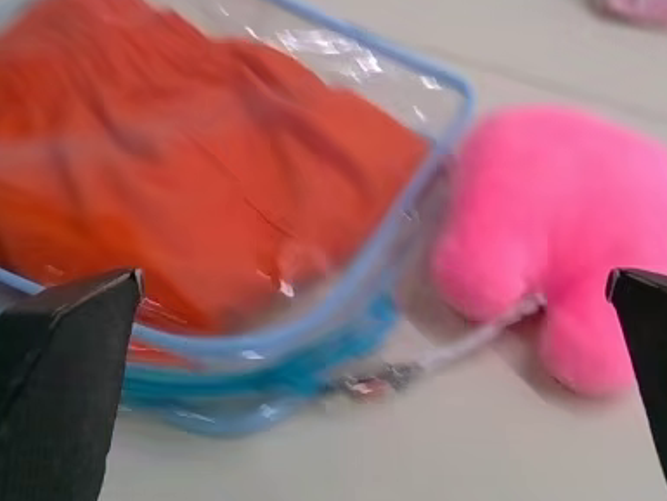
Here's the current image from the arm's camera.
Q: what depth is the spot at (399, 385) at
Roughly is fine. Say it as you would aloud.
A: Two hundred twelve millimetres.
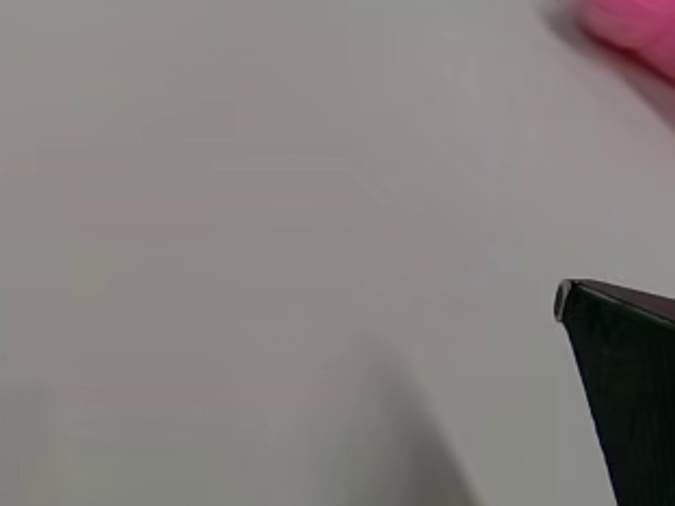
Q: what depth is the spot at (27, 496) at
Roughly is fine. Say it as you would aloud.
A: Ninety-nine millimetres.
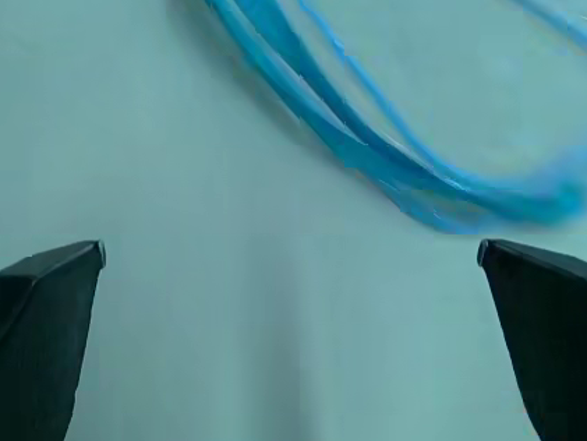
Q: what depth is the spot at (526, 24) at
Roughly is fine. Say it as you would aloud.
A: Three hundred one millimetres.
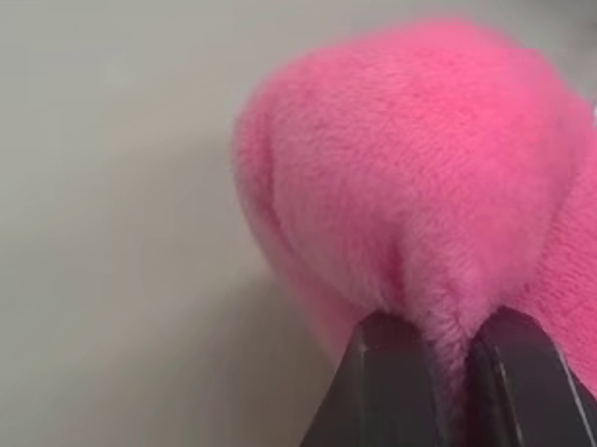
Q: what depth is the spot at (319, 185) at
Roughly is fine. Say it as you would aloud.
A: Ninety millimetres.
